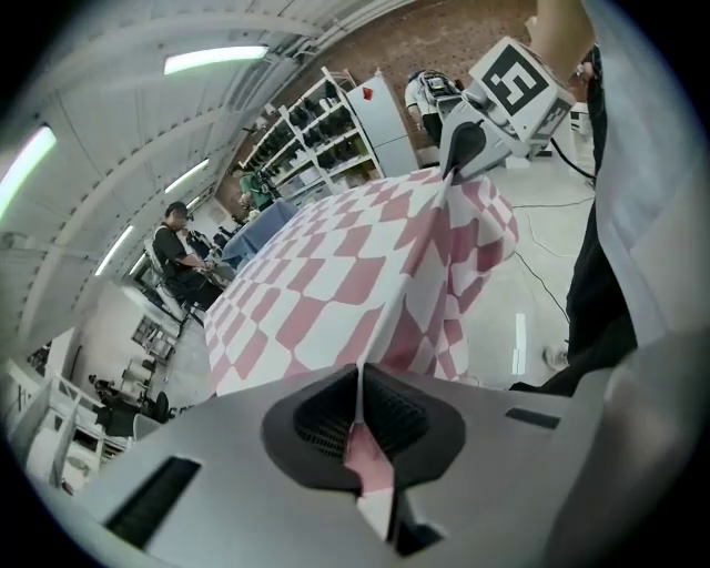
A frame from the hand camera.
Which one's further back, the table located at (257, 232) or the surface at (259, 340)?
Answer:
The table located at (257, 232)
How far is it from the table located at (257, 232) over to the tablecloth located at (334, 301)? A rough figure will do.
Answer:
~1.7 m
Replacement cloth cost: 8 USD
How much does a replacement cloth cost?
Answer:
8 USD
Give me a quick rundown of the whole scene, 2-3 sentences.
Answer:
A gripper is pinching a pink and white checkered cloth in a workshop-like room, with a second gripper bearing a black and white marker holding it further along. Behind it are loaded shelves, a white cabinet and several people, one of them seated. Bright strip lights run along the pale ceiling.
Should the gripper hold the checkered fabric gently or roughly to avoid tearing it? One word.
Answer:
Gently
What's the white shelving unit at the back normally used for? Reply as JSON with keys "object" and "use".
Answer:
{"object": "shelving unit", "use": "storing items"}
